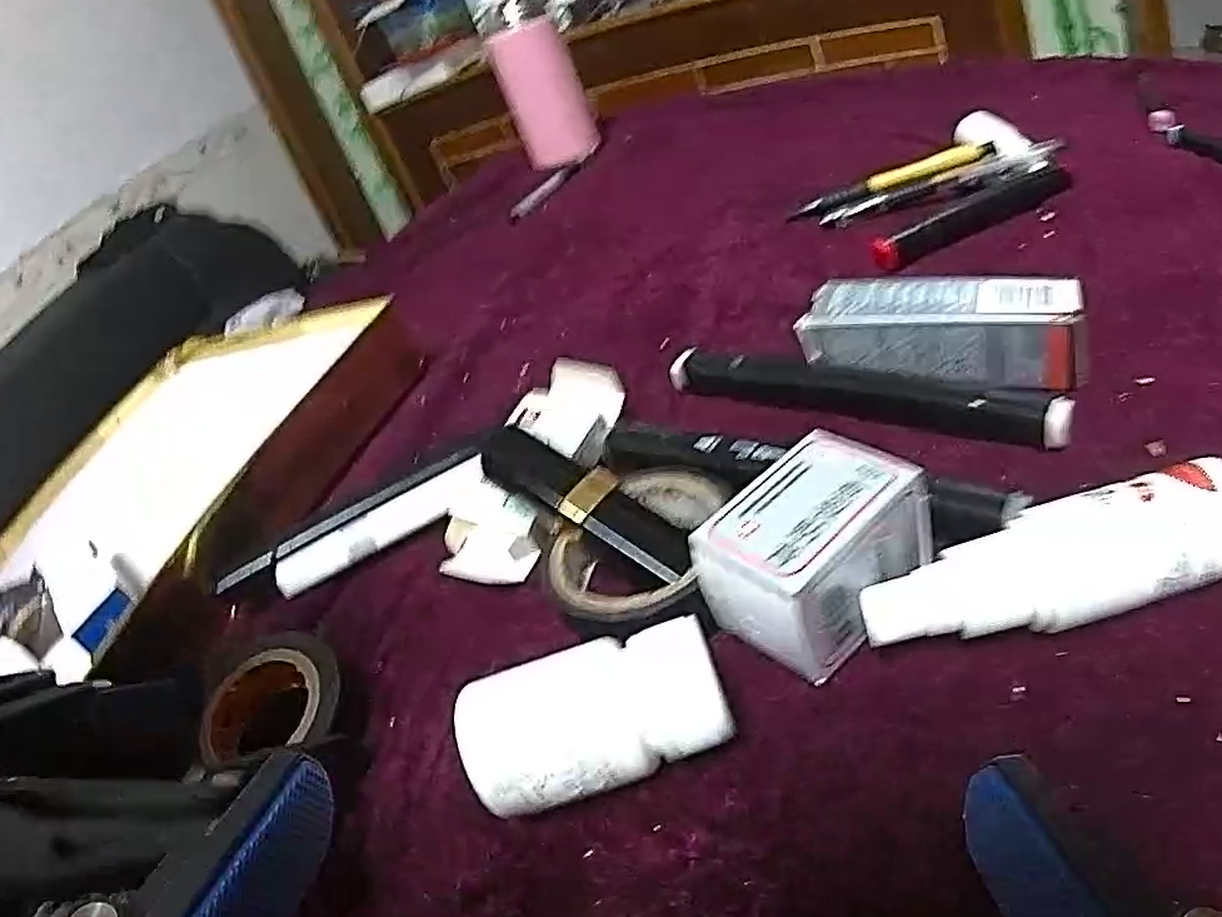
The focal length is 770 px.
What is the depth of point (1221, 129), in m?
0.35
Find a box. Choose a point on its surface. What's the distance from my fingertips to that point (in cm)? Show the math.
Where the fingertips would meet: at (653, 747), depth ≈ 12.9 cm
Box: at (834, 522), depth ≈ 16.9 cm
Forward = object depth - fingertip depth = 16.9 - 12.9 = 4.0 cm
Right of the fingertips ≈ 4.1 cm
Down from the fingertips ≈ -4.0 cm
Total distance = √(forward² + right² + down²) = √(4.0² + 4.1² + (-4.0)²) = 7.0 cm
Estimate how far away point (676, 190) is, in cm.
48.8
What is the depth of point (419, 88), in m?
1.27
